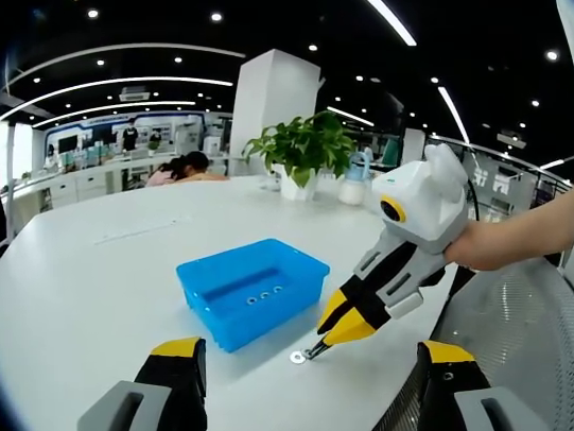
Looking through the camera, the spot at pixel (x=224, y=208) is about 0.674 m away.
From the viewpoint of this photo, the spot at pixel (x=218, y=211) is 0.644 m away.
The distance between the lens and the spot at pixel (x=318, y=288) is 0.285 m.
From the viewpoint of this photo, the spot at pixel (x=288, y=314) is 0.250 m away.
